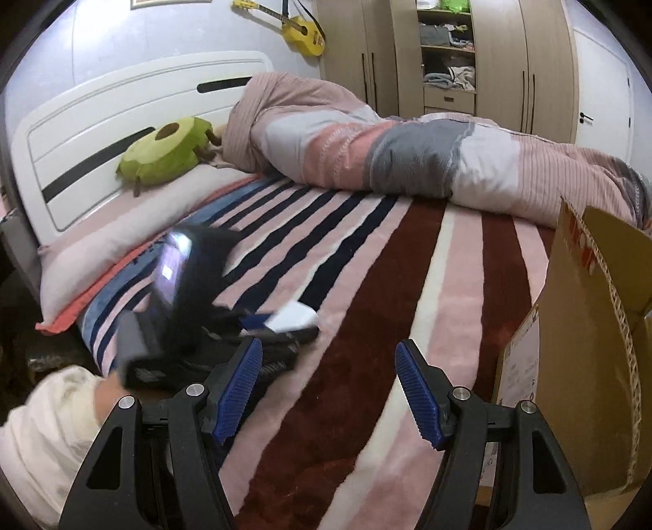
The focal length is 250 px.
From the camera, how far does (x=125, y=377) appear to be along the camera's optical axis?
100 millimetres

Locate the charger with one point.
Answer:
[291, 320]

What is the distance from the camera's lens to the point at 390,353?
23.6cm

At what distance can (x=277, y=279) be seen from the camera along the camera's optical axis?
0.342 m

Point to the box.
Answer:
(587, 347)

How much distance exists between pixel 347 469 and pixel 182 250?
19.6 centimetres

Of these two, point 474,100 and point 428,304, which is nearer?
point 428,304

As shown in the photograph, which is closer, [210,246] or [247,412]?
[210,246]

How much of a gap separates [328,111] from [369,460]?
2.850 ft

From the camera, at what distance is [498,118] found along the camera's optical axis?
1.244 m

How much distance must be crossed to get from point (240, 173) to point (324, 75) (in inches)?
70.40

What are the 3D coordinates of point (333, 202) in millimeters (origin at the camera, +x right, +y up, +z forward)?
(18, 165, 531)

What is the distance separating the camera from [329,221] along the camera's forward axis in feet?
1.505

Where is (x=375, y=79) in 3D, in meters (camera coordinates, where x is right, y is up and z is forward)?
(0.408, 1.594, 1.522)

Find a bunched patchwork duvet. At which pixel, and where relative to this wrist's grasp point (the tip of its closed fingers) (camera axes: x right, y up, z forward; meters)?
[408, 159], offset (0.165, 0.274, 0.313)

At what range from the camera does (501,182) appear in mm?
375

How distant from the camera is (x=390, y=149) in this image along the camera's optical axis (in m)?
0.459

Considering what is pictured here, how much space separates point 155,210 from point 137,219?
55mm

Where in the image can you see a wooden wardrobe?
[501,56]

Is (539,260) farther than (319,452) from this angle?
Yes

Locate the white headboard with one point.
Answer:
(102, 135)

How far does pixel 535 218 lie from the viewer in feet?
1.247

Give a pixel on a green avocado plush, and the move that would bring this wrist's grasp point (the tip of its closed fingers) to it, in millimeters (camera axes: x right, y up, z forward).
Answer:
(167, 151), offset (-450, 396, 413)
